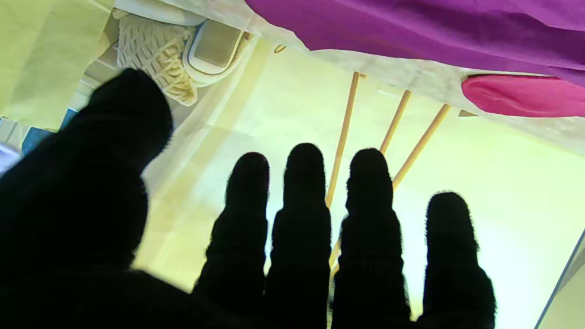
Has the spot at pixel (x=27, y=40) got more than 50 cm of space between it and the camera? No.
Has the spot at pixel (x=222, y=117) got more than 30 cm of space between it and the camera? Yes.
Has the spot at pixel (x=544, y=166) got more than 21 cm of space between it and the camera? Yes.
Has the spot at pixel (x=173, y=12) got more than 100 cm of space between it and the camera? No.
